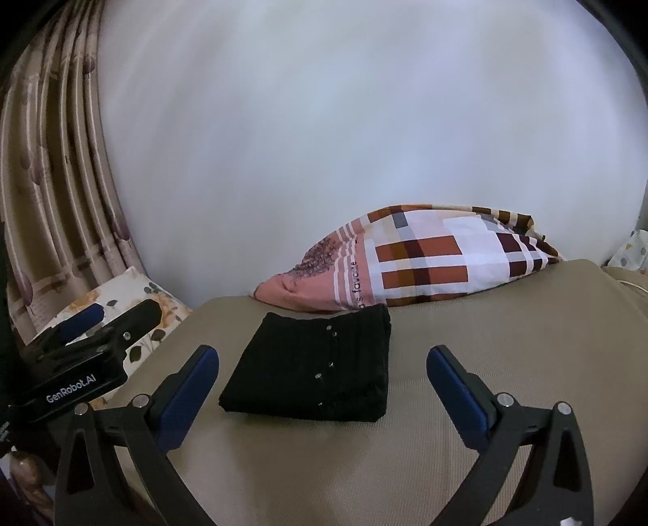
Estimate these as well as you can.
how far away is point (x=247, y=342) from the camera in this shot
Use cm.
50
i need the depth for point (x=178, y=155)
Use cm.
67
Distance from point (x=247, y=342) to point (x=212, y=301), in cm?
32
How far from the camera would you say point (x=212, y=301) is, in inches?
29
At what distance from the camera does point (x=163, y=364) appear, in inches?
19
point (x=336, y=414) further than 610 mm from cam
No
